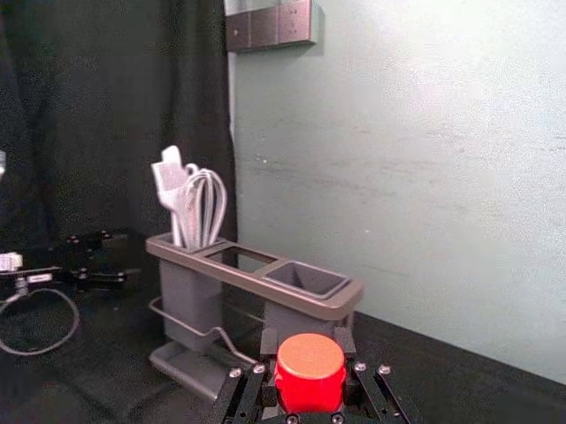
the point at (305, 169) depth = 91.4 centimeters
sensor-to-point at (515, 347) distance = 70.9 centimeters
camera-nearest of the point at (152, 349) and the point at (409, 76) = the point at (152, 349)
greater camera distance (the point at (246, 67), the point at (292, 42)) = the point at (246, 67)
Euclidean distance the point at (409, 76) to the point at (292, 42) = 28.4 centimeters
the point at (515, 347) to the point at (92, 27) dist = 111.9 centimeters
estimated depth of the point at (92, 27) = 74.6 centimeters
